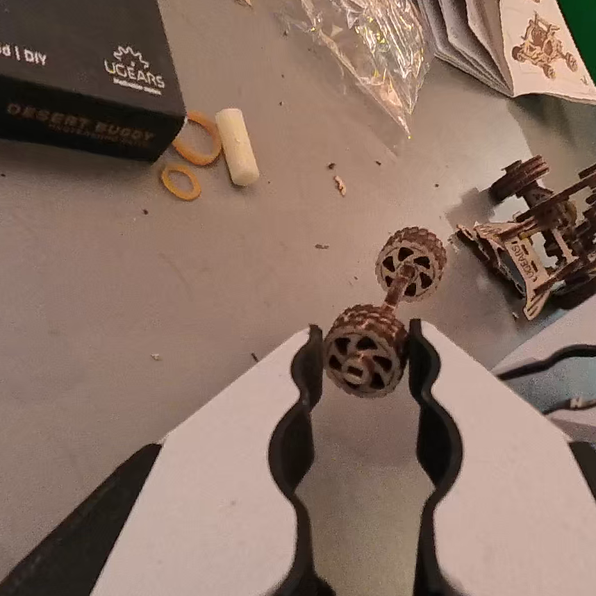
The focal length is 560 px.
Q: Estimate the depth separation of the spot at column 558, row 149 relative to the spot at column 351, row 244.
A: 193 mm
Q: Looking at this photo, is the spot at column 376, row 32 or the spot at column 270, row 285 farther from where the picture was taken?
A: The spot at column 376, row 32
Q: depth from camera for the spot at column 560, row 556
A: 65 mm
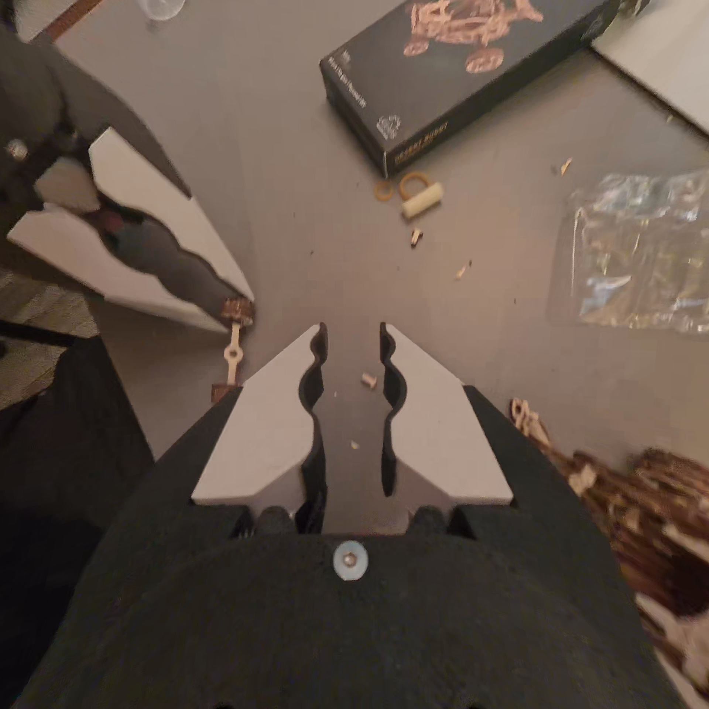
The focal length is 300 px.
Q: Looking at this photo, is the spot at column 21, row 534 or the spot at column 122, row 44 farther from where the picture was taken?
A: The spot at column 122, row 44
Q: depth from camera for the spot at column 211, row 436
A: 76 mm
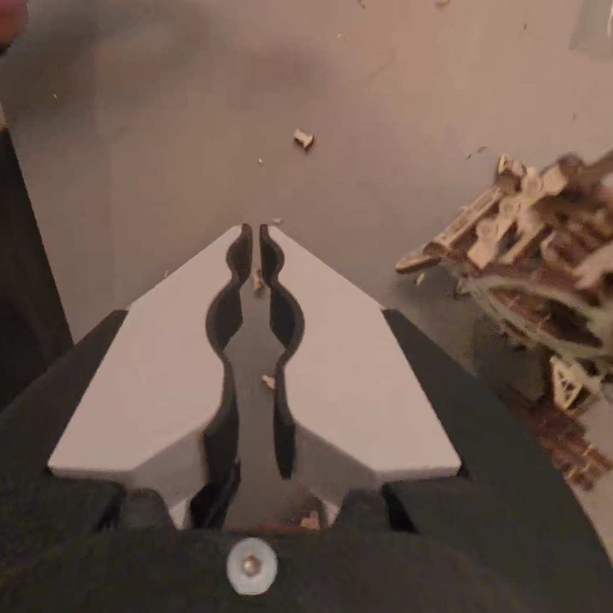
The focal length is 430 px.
Q: Looking at this photo, is the spot at column 217, row 373 or the spot at column 52, row 147 farther from where the picture was taken?
A: The spot at column 52, row 147
Q: depth from camera for the spot at column 292, row 251
A: 115 mm
